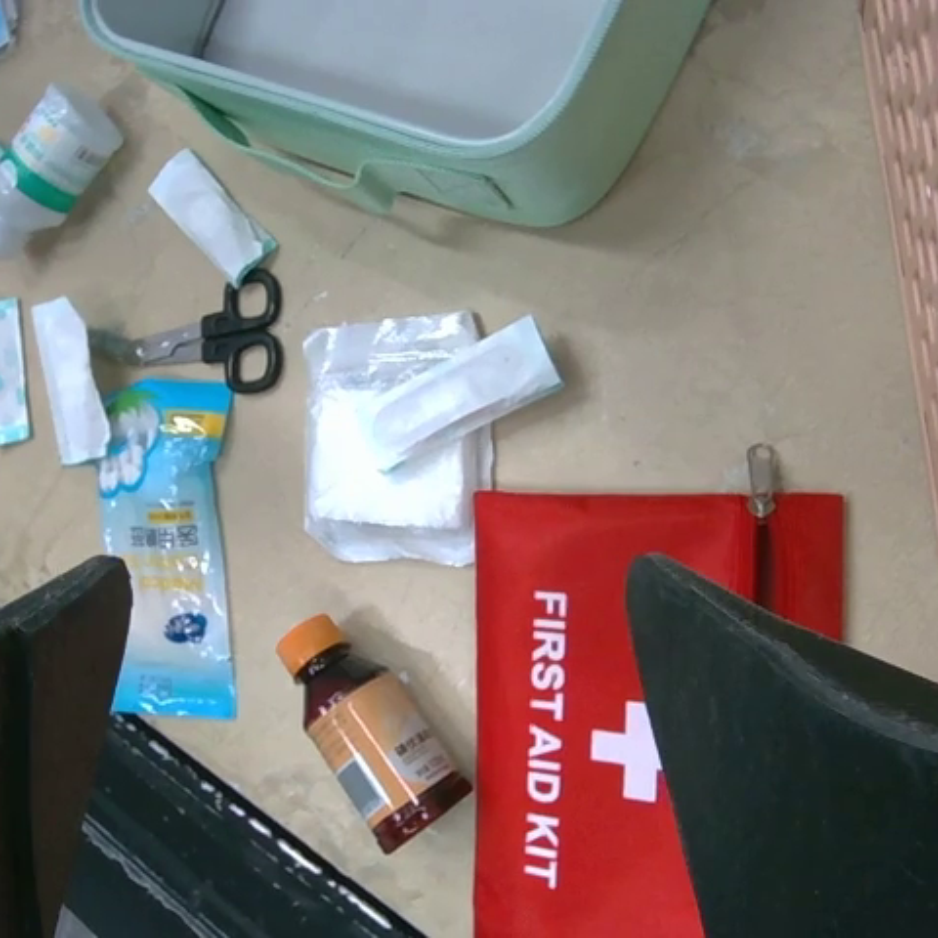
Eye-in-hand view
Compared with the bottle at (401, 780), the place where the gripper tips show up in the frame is higher.
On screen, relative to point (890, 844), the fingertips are higher.
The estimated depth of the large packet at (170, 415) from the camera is 43.4 cm.
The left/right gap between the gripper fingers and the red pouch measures 7.6 cm to the right.
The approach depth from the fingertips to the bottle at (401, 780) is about 3.6 cm.
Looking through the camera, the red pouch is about 32.4 cm away.
